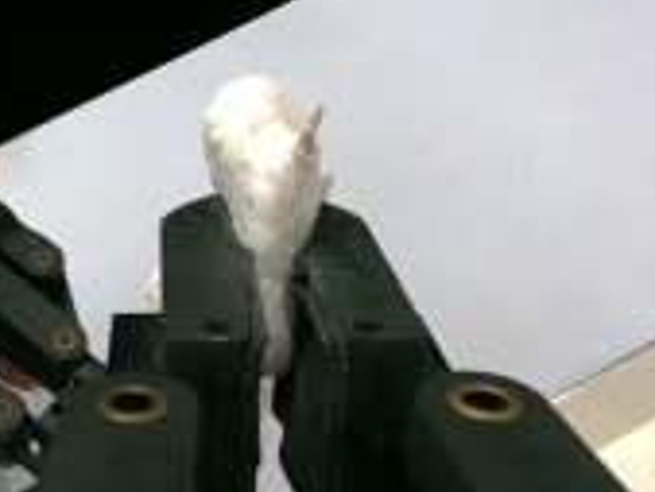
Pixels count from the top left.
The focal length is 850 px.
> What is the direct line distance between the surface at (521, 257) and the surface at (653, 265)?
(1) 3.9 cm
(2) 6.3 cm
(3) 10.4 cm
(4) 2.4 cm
1
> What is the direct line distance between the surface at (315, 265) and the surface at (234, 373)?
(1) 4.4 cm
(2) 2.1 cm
2
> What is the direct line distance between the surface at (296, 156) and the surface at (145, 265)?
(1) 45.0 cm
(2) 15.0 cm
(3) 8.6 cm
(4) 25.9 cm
4
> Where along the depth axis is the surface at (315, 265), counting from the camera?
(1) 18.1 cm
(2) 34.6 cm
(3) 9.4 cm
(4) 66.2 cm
3
